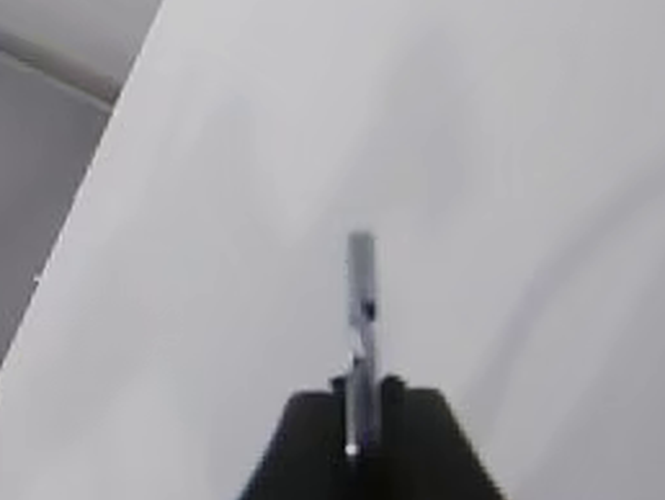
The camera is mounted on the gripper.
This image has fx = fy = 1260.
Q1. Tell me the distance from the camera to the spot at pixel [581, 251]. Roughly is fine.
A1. 15 in.

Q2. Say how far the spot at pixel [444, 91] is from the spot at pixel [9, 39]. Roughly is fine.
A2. 26 in.

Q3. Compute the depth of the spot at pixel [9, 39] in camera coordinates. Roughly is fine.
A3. 42 in.

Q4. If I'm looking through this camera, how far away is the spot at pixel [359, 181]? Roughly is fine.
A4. 20 in.

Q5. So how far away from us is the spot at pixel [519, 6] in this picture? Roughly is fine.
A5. 18 in.

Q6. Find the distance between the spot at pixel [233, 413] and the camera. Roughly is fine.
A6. 20 in.

